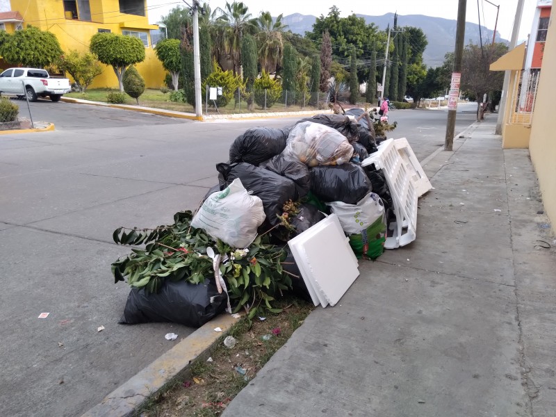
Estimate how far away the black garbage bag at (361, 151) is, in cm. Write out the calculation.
Edges: (360, 143), (360, 161)
Actual size ≈ 21.1 cm
Apparent size = 161 - 143 = 18 px
Focal length ≈ 440 px
Distance from the camera = focal length * actual size / apparent size = 440 * 21.1 / 18 = 515.8 cm
